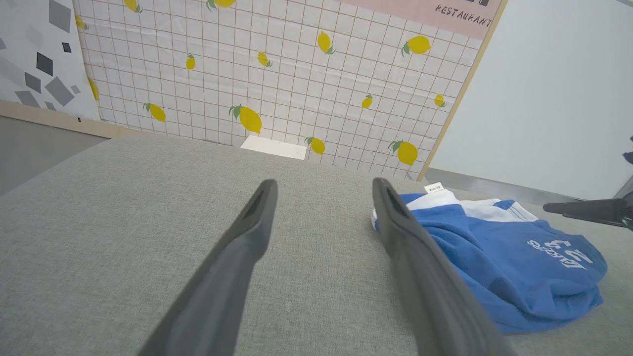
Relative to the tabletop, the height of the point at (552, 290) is 2.2 centimeters.
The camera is 18.3 centimeters above the tabletop.
